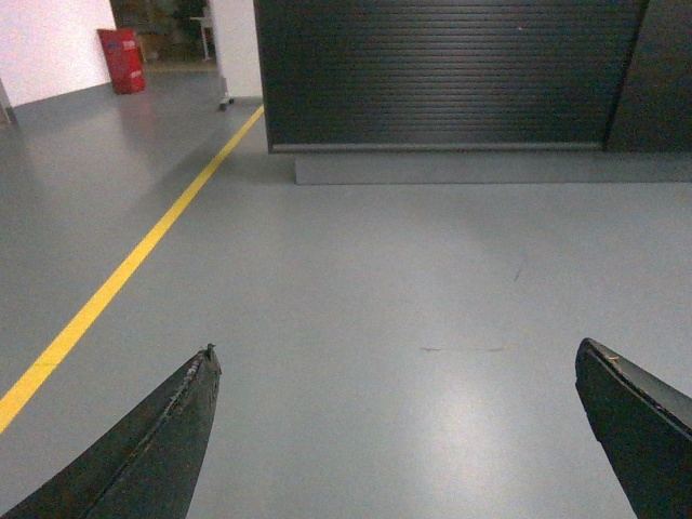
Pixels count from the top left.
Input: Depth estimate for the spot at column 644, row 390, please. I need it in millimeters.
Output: approx. 78 mm
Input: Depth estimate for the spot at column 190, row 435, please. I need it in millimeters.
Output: approx. 85 mm
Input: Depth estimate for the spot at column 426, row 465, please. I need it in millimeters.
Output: approx. 731 mm
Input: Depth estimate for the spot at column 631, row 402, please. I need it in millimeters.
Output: approx. 80 mm
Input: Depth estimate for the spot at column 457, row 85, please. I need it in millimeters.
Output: approx. 1678 mm
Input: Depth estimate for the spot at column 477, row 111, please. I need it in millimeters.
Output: approx. 1727 mm
